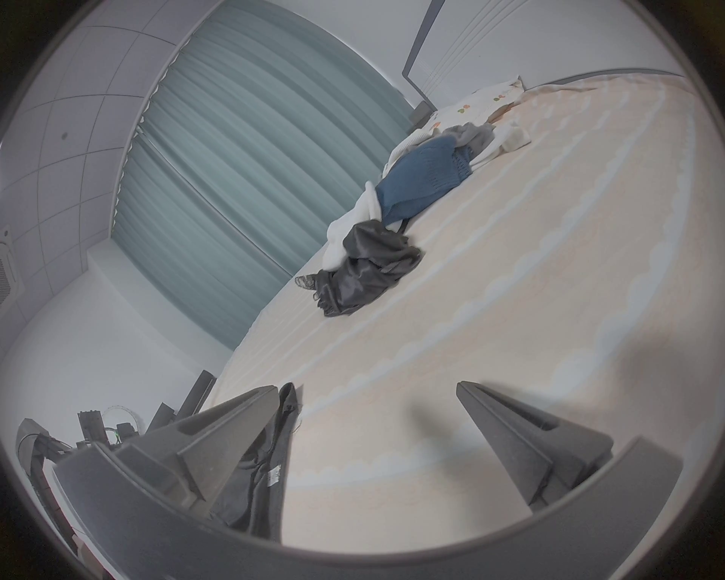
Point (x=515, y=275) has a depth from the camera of 0.119 metres.
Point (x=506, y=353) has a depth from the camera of 0.093 metres.
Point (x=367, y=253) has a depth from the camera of 0.241 metres.
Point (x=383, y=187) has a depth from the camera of 0.306 metres.
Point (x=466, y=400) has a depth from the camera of 0.079 metres.
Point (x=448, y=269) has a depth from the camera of 0.182 metres.
